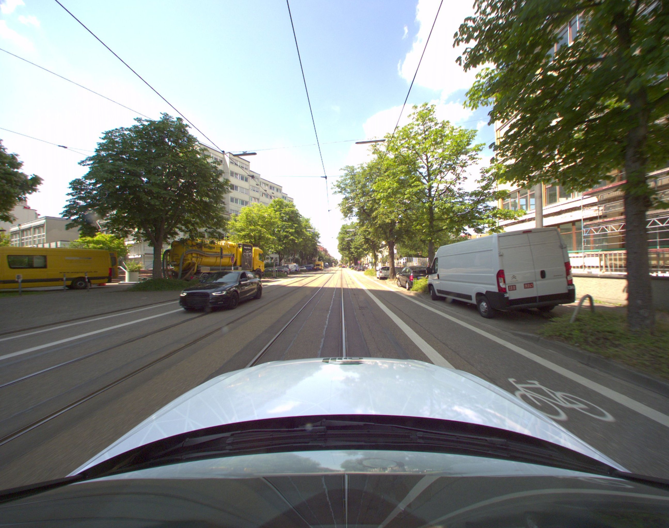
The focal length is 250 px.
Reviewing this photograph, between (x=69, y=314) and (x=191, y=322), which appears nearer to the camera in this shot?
(x=191, y=322)

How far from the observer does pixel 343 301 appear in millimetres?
10870

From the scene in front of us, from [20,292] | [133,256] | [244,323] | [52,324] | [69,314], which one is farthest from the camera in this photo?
[133,256]

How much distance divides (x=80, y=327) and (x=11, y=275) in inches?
513

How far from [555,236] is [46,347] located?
12119 mm

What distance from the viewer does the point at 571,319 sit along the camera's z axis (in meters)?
5.00

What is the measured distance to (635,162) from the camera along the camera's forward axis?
4.22 metres

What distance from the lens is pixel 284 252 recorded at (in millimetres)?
47892

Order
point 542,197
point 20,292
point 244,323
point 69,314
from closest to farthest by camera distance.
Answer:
point 244,323 < point 69,314 < point 542,197 < point 20,292

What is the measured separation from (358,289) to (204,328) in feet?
37.1

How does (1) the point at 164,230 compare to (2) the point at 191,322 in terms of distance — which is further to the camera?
(1) the point at 164,230

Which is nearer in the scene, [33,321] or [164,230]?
[33,321]

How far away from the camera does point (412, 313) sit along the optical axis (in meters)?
8.34

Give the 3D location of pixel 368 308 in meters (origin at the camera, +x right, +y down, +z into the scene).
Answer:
(1.07, 1.64, 9.13)

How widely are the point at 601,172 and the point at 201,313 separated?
36.9 feet

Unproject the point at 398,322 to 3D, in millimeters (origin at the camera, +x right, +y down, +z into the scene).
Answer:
(1599, 1609, 6803)

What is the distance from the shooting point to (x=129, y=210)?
14.6 meters

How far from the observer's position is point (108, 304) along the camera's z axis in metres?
10.7

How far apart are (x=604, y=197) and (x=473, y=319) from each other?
1789 centimetres

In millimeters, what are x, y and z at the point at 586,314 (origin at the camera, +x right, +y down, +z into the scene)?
(5083, 1061, 5158)

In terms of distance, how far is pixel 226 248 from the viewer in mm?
22056

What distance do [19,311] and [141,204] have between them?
833cm

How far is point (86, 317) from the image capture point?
8200 millimetres
